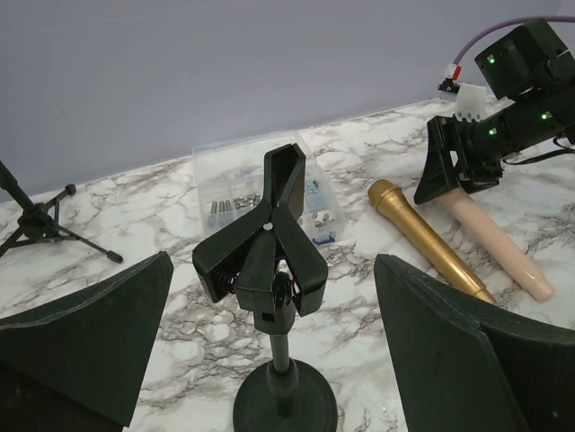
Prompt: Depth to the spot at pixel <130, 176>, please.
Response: 0.614 m.

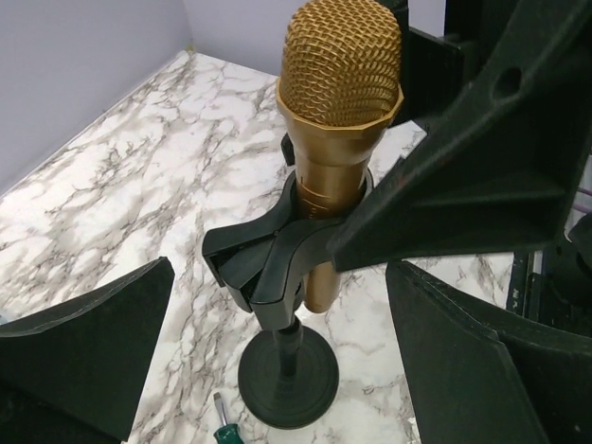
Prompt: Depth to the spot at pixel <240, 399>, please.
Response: 0.391 m.

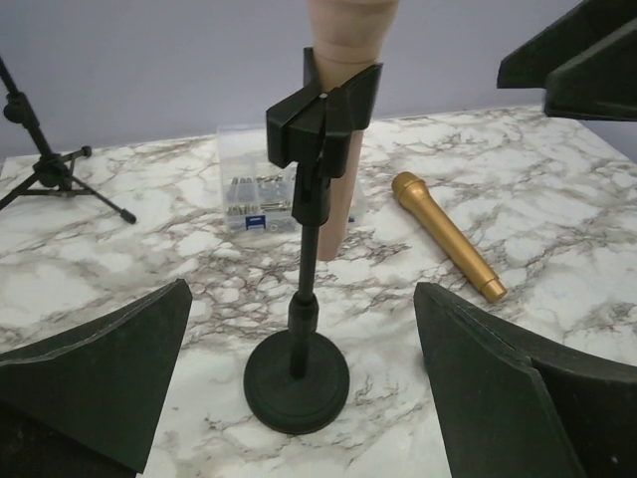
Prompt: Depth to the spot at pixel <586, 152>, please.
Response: 0.772 m.

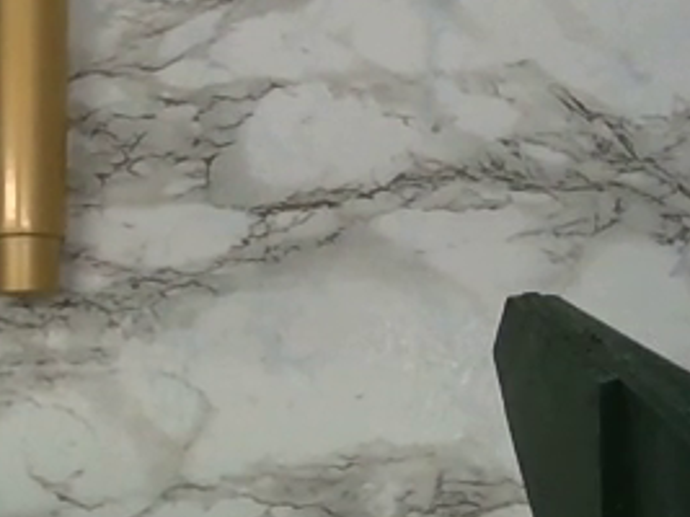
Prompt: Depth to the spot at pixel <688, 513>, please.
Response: 0.092 m.

